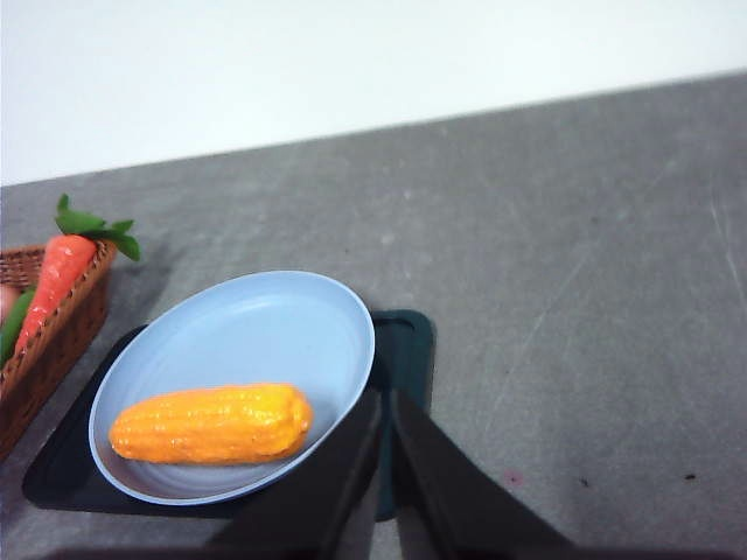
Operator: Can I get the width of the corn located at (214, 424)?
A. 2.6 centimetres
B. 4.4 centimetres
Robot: B
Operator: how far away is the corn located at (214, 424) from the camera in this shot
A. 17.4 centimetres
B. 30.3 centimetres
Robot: B
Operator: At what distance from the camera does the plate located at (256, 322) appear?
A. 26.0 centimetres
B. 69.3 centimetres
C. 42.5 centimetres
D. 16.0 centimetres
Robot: C
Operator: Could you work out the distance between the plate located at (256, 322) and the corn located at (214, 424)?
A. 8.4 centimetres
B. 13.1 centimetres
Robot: B
